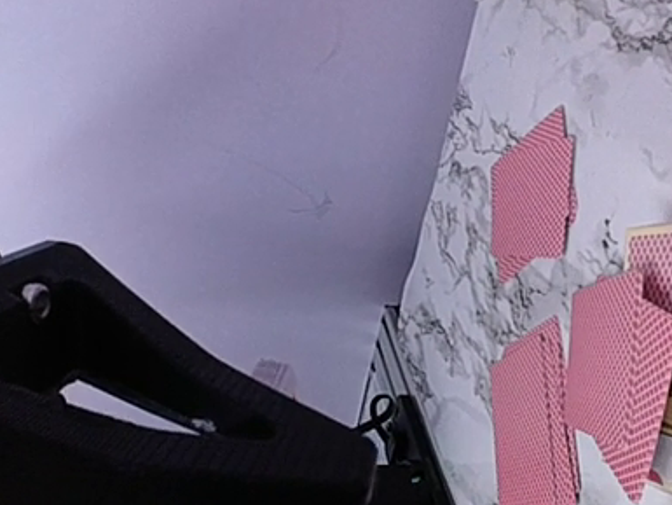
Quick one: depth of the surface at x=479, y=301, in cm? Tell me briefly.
Around 38.8cm.
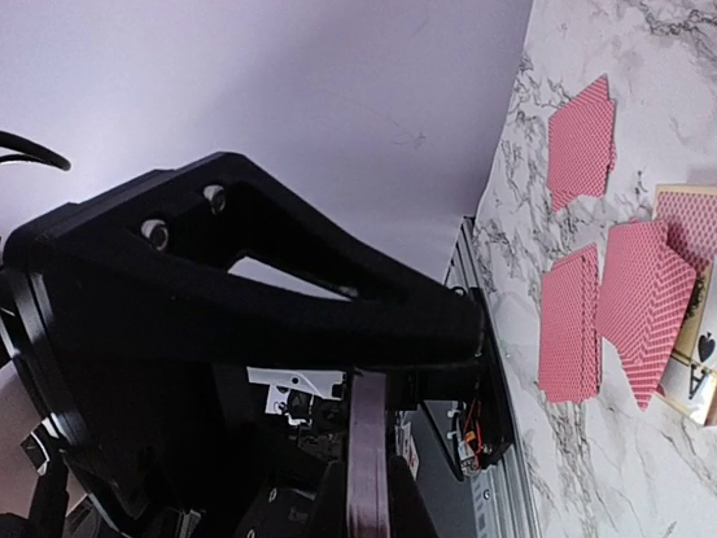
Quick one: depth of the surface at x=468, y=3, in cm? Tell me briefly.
Around 40.5cm.
